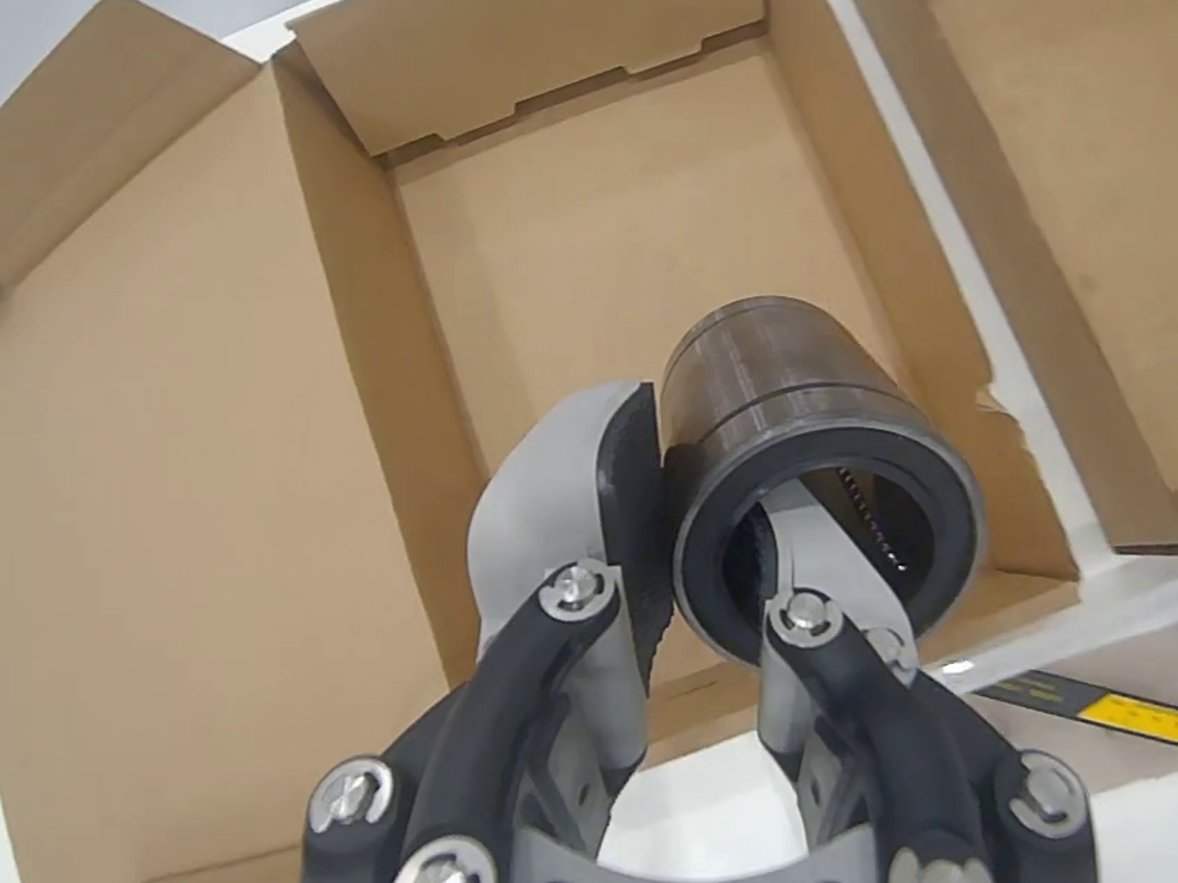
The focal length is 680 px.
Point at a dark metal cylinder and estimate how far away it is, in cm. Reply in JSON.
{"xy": [771, 393], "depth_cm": 12.5}
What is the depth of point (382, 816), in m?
0.07
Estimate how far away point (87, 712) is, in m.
0.28
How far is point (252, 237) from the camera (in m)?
0.27
